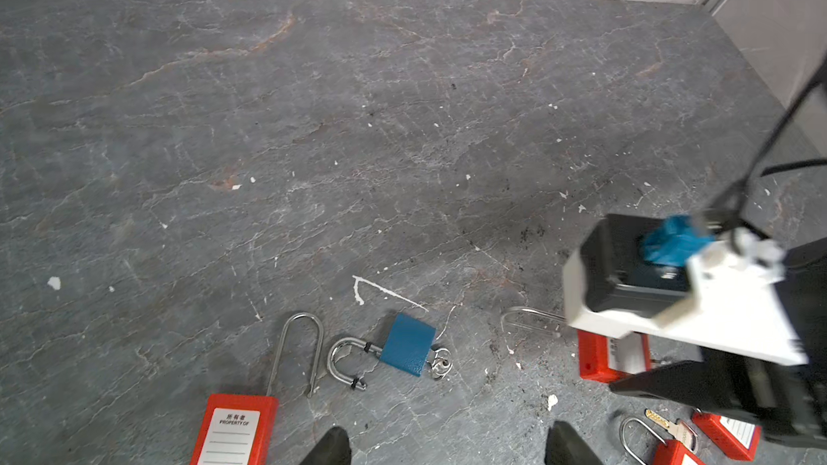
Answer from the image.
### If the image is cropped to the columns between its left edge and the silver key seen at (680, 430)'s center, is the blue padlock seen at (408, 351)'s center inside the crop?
Yes

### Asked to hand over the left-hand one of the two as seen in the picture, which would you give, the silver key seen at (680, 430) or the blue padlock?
The blue padlock

